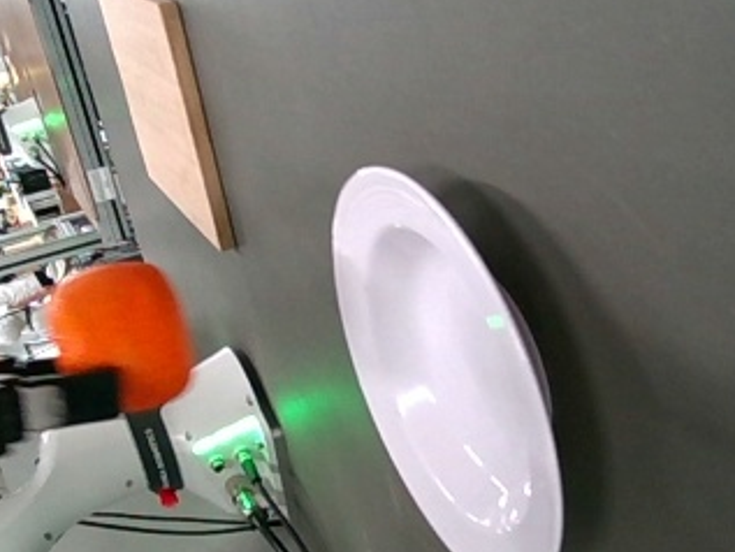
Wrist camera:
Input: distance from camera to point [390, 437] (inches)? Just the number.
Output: 20.8
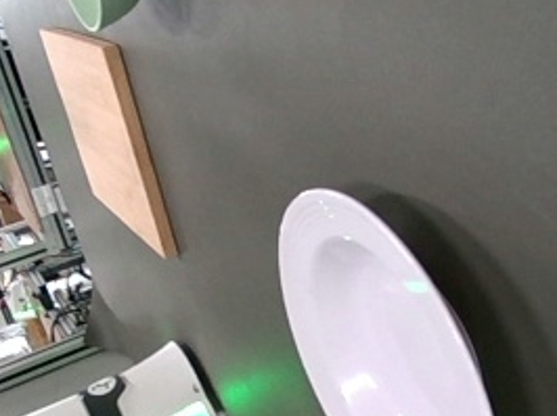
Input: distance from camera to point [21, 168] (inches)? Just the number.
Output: 86.7
